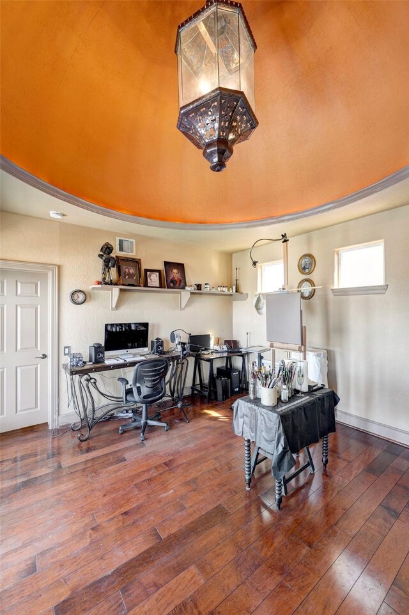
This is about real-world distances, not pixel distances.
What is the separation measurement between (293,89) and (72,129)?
2328 mm

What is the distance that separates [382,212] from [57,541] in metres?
4.75

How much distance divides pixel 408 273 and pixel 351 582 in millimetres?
3022

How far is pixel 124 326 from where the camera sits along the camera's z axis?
3.98 metres

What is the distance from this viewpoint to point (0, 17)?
1713 mm

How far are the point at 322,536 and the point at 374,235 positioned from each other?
3371 mm

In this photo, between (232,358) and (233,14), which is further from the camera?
(232,358)

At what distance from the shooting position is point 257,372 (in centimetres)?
228

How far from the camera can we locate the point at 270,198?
3.59 m

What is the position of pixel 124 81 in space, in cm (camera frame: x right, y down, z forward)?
(-79, -223, 241)

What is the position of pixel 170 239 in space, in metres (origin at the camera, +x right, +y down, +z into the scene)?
(-0.60, -1.23, 4.38)

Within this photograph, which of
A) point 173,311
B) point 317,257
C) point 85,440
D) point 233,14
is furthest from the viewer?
point 173,311

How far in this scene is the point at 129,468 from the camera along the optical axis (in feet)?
8.51

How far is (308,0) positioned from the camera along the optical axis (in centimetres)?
189

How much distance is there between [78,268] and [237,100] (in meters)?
3.16

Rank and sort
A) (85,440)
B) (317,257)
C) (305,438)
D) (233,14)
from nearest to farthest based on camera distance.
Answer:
(233,14) < (305,438) < (85,440) < (317,257)

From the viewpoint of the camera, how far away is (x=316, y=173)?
3061 mm

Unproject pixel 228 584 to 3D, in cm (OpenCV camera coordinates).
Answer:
(15, 168, 148)

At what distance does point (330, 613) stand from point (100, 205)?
4142mm

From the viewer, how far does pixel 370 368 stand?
10.9 ft

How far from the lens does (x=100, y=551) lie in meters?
1.71

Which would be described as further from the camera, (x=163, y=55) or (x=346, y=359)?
(x=346, y=359)

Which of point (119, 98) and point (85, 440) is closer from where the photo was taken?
point (119, 98)
